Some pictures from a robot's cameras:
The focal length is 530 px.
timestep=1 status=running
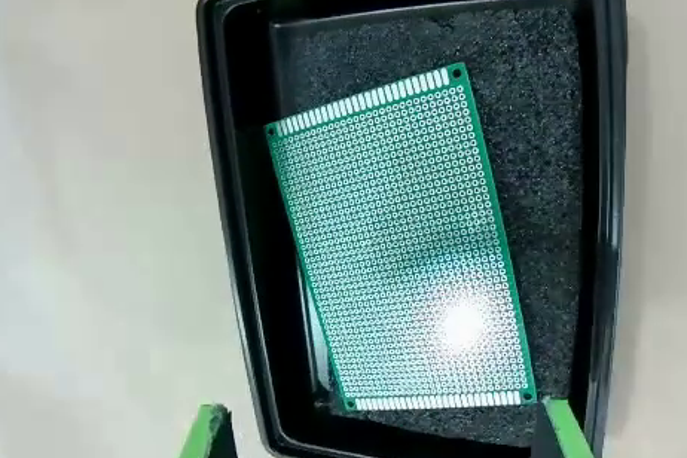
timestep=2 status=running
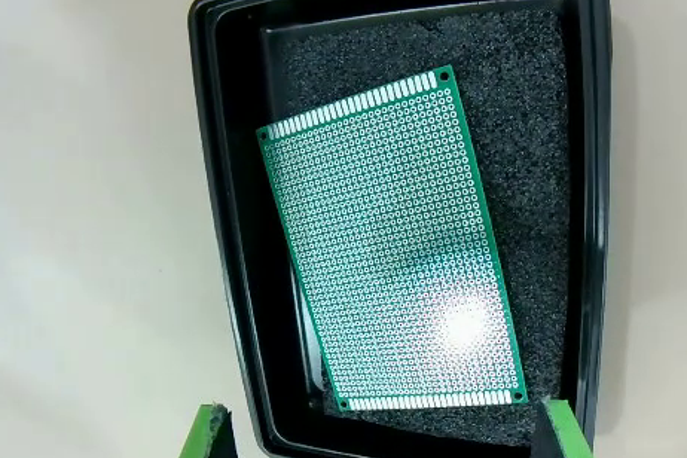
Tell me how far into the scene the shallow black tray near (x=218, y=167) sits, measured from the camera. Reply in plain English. 188 millimeters.
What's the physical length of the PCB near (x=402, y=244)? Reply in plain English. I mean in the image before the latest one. I'd put the PCB near (x=402, y=244) at 121 millimeters.
